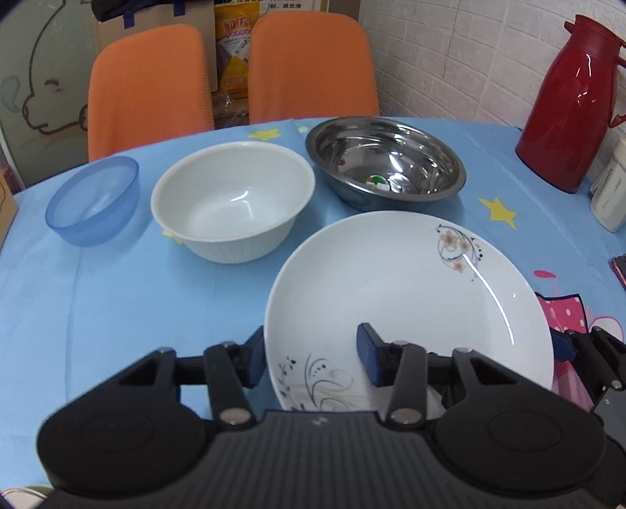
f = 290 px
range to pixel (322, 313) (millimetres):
163
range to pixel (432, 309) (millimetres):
179
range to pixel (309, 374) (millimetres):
140
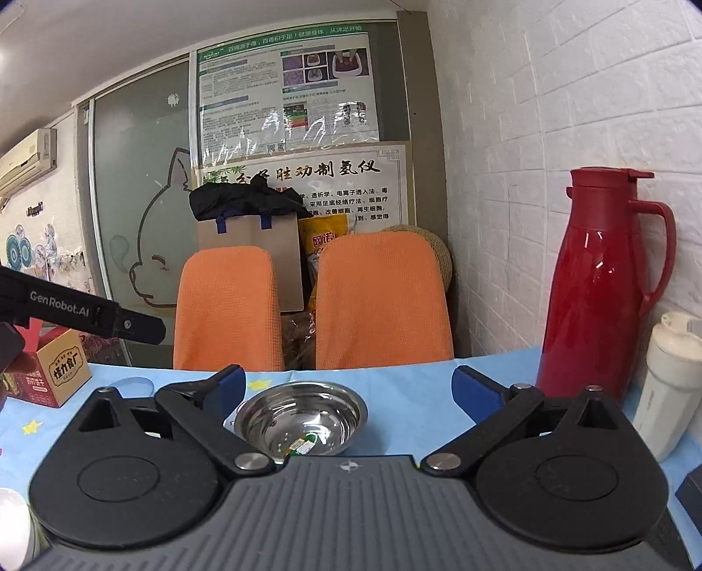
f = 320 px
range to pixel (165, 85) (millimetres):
1187
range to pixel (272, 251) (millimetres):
1176
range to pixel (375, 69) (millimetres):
1139
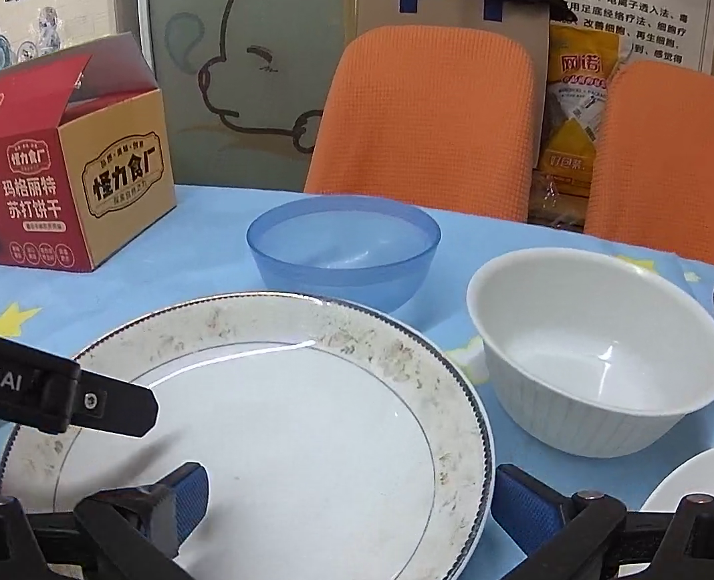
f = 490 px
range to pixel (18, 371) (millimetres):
104
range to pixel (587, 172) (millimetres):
1006
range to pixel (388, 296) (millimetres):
234
